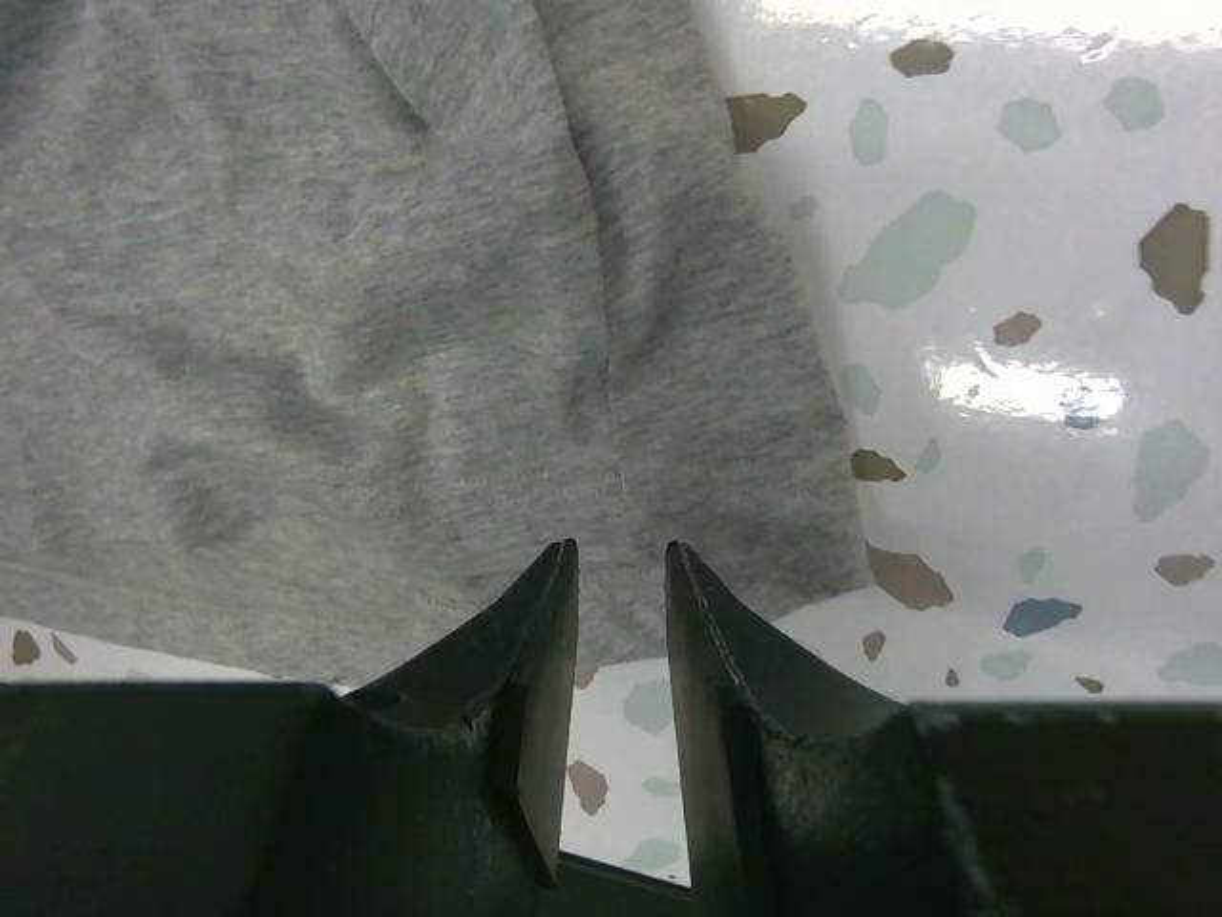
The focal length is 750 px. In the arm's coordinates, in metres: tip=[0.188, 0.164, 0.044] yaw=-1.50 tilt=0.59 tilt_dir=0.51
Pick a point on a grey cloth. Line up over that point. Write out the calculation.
Grey cloth: at (396, 295)
Where the gripper would land: (659, 499)
Gap right in the image ≈ -0.054 m
Gap up in the image ≈ 0.049 m
Image right, in the arm's axes = (cos(yaw), sin(yaw)) = (cos(-1.50), sin(-1.50)) = (0.071, -0.997)
Image up, in the arm's axes = (-sin(yaw), cos(yaw)) = (0.997, 0.071)
Move = gap right × image right + gap up × image up = -0.054 × (0.071, -0.997) + 0.049 × (0.997, 0.071) = (0.045, 0.057) m
New position = tip + move = (0.188, 0.164) + (0.045, 0.057) = (0.233, 0.221) m
Length of the move = √(0.045² + 0.057²) = 0.073 m
Already lined up (within 0.02 m)? 0.073 ≥ 0.02, so no
